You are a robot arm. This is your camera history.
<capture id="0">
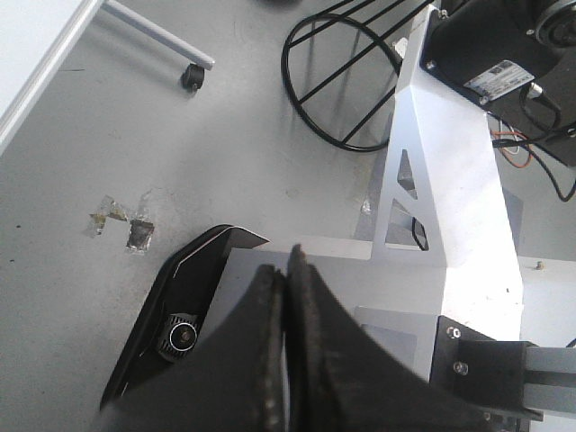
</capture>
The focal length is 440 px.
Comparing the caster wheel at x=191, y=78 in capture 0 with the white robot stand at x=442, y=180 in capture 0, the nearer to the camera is the white robot stand.
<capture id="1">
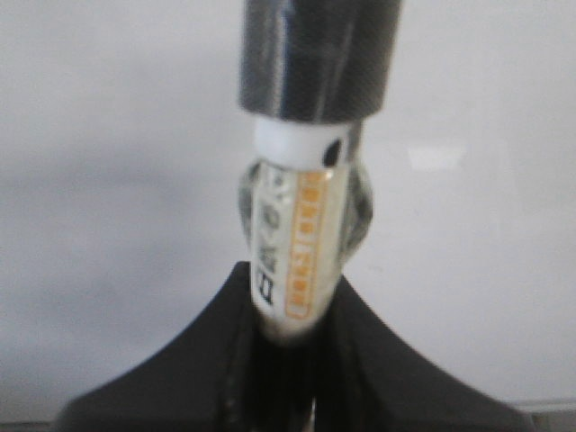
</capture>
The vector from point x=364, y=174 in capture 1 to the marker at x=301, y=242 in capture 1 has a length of 13.5 cm.
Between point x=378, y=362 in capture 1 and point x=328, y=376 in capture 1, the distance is 1.7 cm.
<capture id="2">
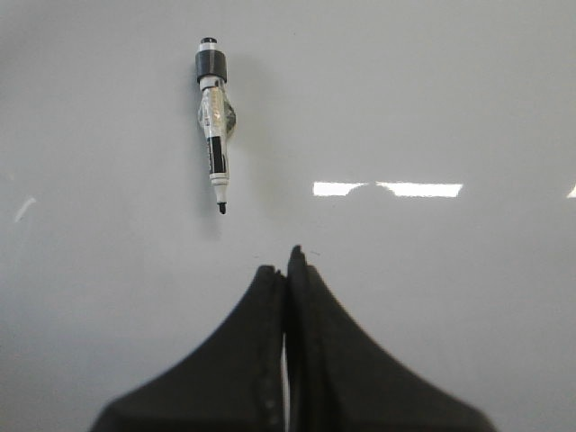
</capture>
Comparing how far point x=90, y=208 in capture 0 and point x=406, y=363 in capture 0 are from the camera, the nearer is point x=406, y=363 in capture 0.
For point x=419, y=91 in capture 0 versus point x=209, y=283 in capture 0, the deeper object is point x=209, y=283 in capture 0.
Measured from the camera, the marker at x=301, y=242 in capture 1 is 8.6 cm away.
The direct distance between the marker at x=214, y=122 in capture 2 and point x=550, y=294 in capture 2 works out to 29.8 cm.
